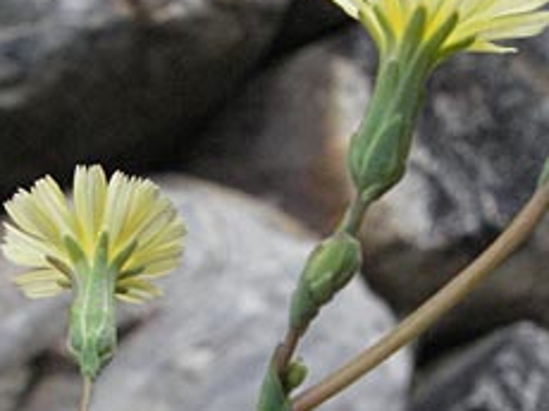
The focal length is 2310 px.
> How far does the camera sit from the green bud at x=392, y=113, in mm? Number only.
151
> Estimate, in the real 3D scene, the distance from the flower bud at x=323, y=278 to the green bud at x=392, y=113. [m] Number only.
0.012
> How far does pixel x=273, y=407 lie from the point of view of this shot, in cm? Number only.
14.7
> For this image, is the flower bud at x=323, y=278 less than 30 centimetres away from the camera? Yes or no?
yes
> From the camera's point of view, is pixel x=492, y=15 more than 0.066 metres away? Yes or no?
yes
